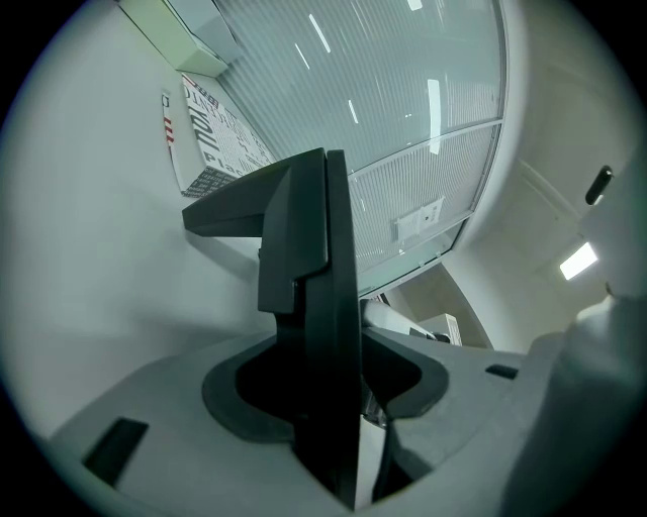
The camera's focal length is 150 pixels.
(1) Going by depth from the camera, is point (191, 276) the nearer one relative to point (437, 182)? Answer yes or no.
Solution: Yes.
(2) Distance from camera to point (384, 320): does it exceed 20 cm? Answer yes or no.
Solution: No.
(3) For my depth test, please say which of point (355, 127) and point (325, 248) is the farther object.
Solution: point (355, 127)
(4) Where along the depth axis is point (321, 229), counting from the camera in centimetres? Digits only.
Solution: 6.8
